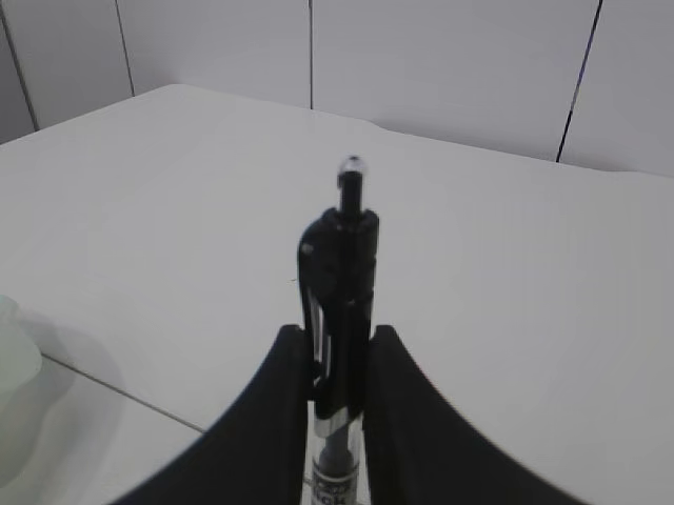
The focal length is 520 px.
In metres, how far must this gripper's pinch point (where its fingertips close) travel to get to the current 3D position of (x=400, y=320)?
0.315

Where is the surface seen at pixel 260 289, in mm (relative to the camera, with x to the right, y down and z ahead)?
(-69, 51, 459)

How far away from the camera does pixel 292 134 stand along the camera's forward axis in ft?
2.532

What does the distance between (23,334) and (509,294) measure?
1.236ft

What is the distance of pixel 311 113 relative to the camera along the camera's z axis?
2.785 feet

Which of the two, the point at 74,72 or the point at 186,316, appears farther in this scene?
the point at 74,72

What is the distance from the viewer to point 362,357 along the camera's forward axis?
11.4 centimetres

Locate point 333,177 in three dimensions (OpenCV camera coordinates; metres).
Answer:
(-0.007, -0.070, 0.653)

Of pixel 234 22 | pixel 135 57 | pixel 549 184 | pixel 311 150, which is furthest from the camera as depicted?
pixel 135 57

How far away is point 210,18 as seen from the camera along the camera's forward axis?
2.815 ft

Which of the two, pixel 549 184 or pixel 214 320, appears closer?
pixel 214 320

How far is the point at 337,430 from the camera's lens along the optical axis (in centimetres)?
12.2

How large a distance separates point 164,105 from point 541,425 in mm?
748

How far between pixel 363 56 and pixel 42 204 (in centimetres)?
47.8

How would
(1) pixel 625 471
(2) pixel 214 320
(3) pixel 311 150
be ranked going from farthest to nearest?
1. (3) pixel 311 150
2. (2) pixel 214 320
3. (1) pixel 625 471

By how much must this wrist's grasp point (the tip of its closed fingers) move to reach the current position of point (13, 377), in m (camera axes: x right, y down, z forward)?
(-0.196, 0.062, 0.194)

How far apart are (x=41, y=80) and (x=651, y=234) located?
1170 millimetres

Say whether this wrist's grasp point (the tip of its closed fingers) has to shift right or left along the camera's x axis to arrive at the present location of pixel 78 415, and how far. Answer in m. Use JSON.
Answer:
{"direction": "left", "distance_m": 0.171}

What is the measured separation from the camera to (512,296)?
1.511ft

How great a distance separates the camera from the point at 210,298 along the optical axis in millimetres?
447

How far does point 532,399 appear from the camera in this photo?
36.2cm

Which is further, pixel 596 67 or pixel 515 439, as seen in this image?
pixel 596 67

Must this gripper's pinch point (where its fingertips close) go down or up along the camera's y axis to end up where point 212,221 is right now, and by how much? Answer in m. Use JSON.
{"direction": "up", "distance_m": 0.037}

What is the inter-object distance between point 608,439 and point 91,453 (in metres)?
0.325

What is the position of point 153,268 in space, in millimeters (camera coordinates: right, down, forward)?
(-172, 34, 480)

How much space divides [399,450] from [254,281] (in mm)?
407

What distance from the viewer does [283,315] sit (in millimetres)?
431
